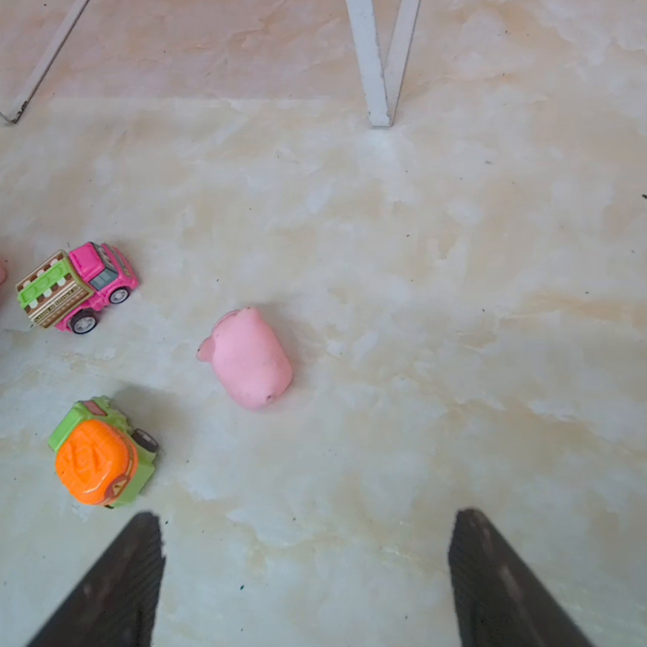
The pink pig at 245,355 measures twenty-nine millimetres across.
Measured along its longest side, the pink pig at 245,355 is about forty-two millimetres.
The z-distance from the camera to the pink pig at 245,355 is two hundred thirteen millimetres.
